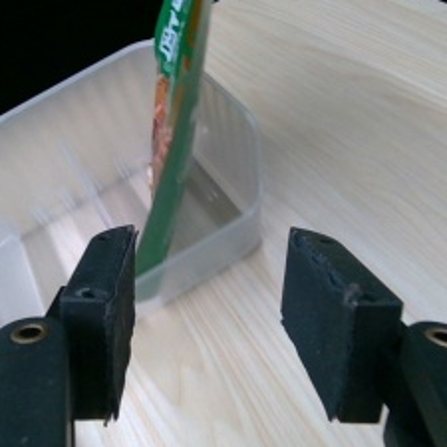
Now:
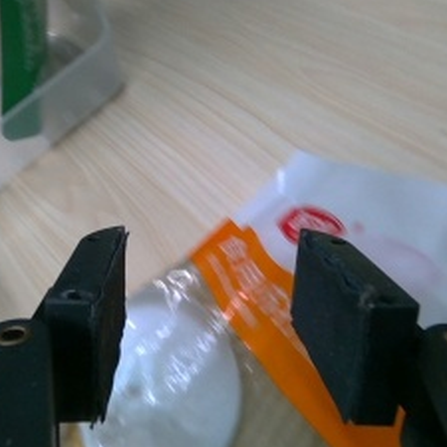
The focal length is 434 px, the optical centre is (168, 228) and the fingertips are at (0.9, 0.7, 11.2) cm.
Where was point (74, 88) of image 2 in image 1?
[211, 251]
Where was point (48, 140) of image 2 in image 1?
[163, 298]
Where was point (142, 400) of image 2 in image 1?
out of view
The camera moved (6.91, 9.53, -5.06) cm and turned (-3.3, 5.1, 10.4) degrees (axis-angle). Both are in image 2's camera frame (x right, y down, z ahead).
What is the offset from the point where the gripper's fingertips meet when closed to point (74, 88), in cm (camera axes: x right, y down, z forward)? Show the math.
In image 1: (211, 251)
Lens distortion: small
Corrected for the turn = (211, 251) rotated by (3.3, -5.1, -10.4) degrees = (174, 221)
Disparity in y = 221 − 88 = 133 px
Pixels from centre = 221 − 228 = -7 px
Depth = (focal length × move down − pixels from centre × move ahead) / disparity = (434 × 9.53 − (-7) × (-5.06)) / 133 = (4136.02 − 35.42) / 133 = 4100.6 / 133 = 30.8 cm
Right of the camera = (x − centre x) × depth / focal length = (74 − 168) × 30.8 / 434 = -6.7 cm
Down from the camera = (y − centre y) × depth / focal length = (88 − 228) × 30.8 / 434 = -9.9 cm
From the fingertips = (right, down, depth) − fingertips = (-6.7, -9.9, 30.8) − (0.9, 0.7, 11.2) = (-7.6, -10.6, 19.6) cm
Between the fingers? no
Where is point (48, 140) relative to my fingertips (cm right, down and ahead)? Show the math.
In image 1: (163, 298)
Lens distortion: small
Corrected for the turn = (163, 298) rotated by (3.3, -5.1, -10.4) degrees = (135, 276)
Disparity in y = 276 − 140 = 136 px
Pixels from centre = 276 − 228 = 48 px
Depth = (focal length × move down − pixels from centre × move ahead) / disparity = (434 × 9.53 − 48 × (-5.06)) / 136 = (4136.02 − (-242.88)) / 136 = 4378.9 / 136 = 32.2 cm
Right of the camera = (x − centre x) × depth / focal length = (48 − 168) × 32.2 / 434 = -8.9 cm
Down from the camera = (y − centre y) × depth / focal length = (140 − 228) × 32.2 / 434 = -6.5 cm
From the fingertips = (right, down, depth) − fingertips = (-8.9, -6.5, 32.2) − (0.9, 0.7, 11.2) = (-9.8, -7.2, 21.0) cm
Between the fingers? no
